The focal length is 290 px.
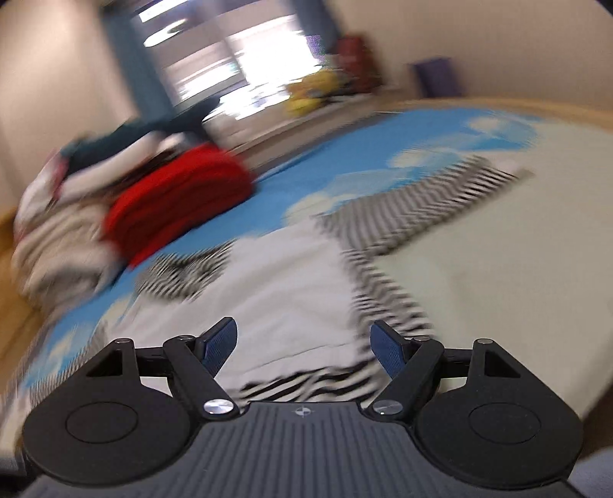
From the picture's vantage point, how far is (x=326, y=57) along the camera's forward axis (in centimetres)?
160.1

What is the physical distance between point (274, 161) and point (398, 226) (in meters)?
1.02

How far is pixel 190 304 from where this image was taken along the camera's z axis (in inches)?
17.86

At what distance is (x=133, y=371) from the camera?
2.59 inches

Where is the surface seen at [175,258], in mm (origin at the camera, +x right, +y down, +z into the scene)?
(-324, 3, 671)

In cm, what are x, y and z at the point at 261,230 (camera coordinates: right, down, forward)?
(-10.0, -6.1, 66.0)

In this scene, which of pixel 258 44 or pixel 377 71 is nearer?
pixel 377 71

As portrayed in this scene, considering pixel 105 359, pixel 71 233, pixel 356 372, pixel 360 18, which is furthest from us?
pixel 360 18

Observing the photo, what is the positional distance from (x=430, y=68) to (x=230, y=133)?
1.08m

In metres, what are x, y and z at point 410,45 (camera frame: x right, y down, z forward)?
(0.552, -1.106, 1.123)

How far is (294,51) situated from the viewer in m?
1.91

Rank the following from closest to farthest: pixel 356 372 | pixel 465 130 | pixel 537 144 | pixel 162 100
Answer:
pixel 356 372 → pixel 537 144 → pixel 465 130 → pixel 162 100

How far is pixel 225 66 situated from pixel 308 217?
6.613 feet

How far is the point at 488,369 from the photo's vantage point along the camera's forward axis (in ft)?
0.24

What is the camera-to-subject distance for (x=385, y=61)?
131.3 cm

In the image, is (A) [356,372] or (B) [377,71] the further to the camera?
(B) [377,71]

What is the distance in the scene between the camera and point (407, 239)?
378 millimetres

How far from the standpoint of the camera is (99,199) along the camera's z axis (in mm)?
906

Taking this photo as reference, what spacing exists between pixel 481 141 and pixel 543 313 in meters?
0.54

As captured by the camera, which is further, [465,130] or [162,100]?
[162,100]

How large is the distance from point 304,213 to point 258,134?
969 mm

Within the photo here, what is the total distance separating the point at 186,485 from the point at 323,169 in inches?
35.26

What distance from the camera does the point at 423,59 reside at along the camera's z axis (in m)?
1.12
